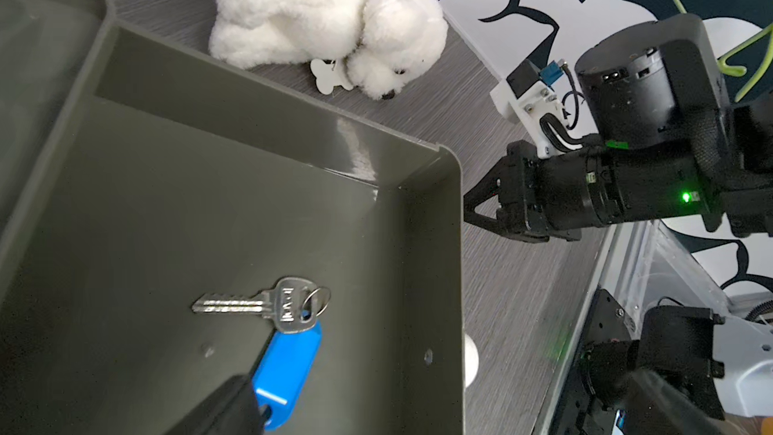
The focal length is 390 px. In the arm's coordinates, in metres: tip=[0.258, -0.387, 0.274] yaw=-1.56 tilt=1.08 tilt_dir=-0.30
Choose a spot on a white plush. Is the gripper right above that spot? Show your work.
White plush: at (306, 5)
Spot straight below the gripper: (312, 409)
Gap right in the picture ~ -0.040 m
Gap up in the picture ~ 0.288 m
Picture right, in the arm's axes = (cos(yaw), sin(yaw)) = (cos(-1.56), sin(-1.56)) = (0.011, -1.000)
Picture up, in the arm's axes = (-sin(yaw), cos(yaw)) = (1.000, 0.011)
Move = gap right * picture right + gap up * picture up = -0.040 * (0.011, -1.000) + 0.288 * (1.000, 0.011) = (0.288, 0.043) m
Target = tip + move = (0.258, -0.387) + (0.288, 0.043) = (0.546, -0.344) m
Length of the move = sqrt(0.288**2 + 0.043**2) = 0.291 m
Lined up (within 0.02 m)? 0.291 >= 0.02, so no
